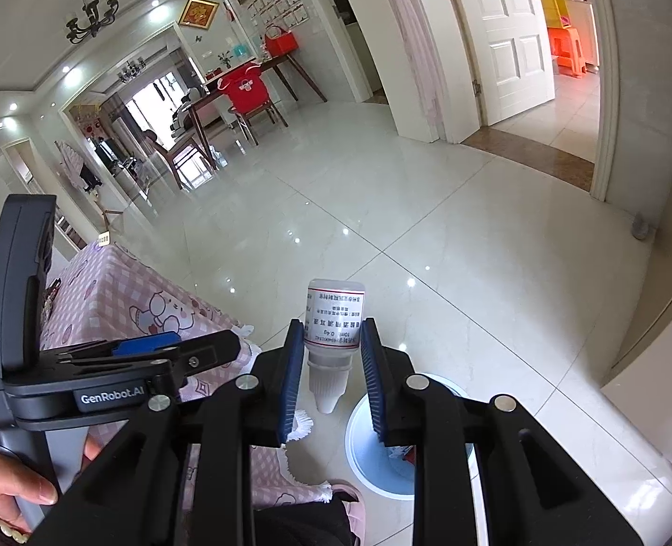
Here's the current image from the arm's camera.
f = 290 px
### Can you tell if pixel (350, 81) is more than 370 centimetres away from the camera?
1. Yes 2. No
2

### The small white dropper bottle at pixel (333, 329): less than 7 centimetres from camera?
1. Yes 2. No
2

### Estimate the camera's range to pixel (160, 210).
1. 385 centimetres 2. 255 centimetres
2

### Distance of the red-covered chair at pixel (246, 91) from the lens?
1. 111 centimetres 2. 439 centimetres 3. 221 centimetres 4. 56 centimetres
3

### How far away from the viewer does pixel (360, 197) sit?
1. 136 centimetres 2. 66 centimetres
1

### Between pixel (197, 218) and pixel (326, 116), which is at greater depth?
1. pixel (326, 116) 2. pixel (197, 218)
1

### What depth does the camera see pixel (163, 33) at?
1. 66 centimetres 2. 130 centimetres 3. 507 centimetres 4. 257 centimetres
4

